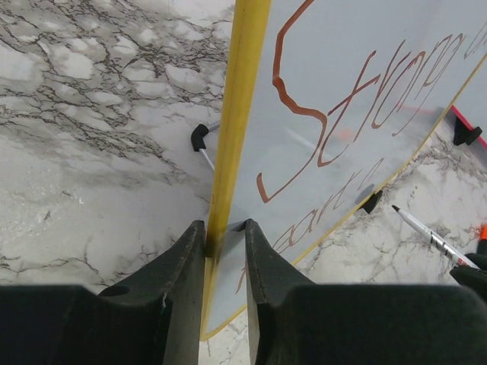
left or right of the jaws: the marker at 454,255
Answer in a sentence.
With respect to the fingers, the marker at 454,255 is located on the right.

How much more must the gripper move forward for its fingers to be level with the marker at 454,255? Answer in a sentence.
The marker at 454,255 lies ahead of the gripper tips, along the gripper axis, by 5.0 cm.

